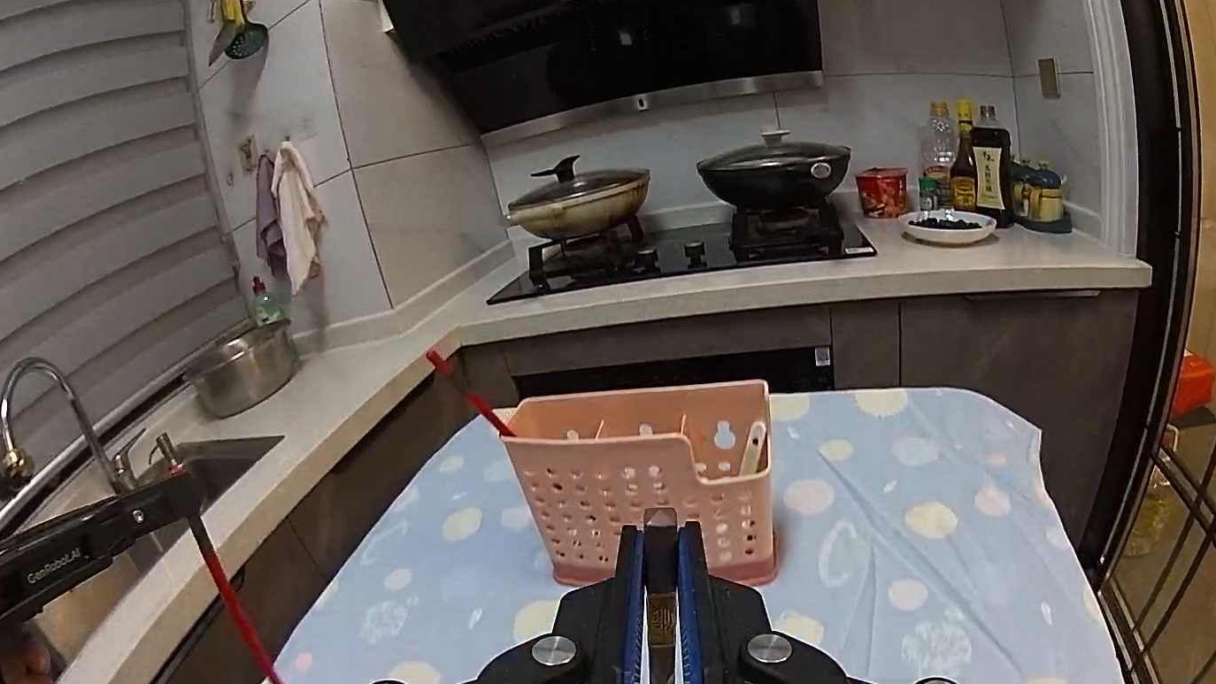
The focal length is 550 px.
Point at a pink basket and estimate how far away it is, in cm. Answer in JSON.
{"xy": [593, 457], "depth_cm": 35.8}
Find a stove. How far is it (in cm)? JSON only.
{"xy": [622, 254], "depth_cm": 114.6}
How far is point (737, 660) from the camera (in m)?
0.078
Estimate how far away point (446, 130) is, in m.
1.161
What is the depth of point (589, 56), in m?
1.090
